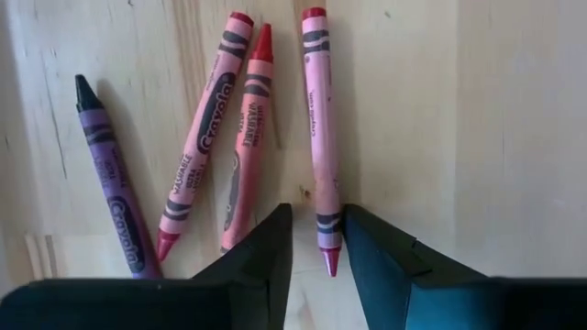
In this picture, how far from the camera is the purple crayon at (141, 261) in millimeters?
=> About 107 millimeters
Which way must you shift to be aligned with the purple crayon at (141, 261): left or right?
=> Left
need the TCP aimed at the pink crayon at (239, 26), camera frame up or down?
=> Up
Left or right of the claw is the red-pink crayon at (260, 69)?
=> Left
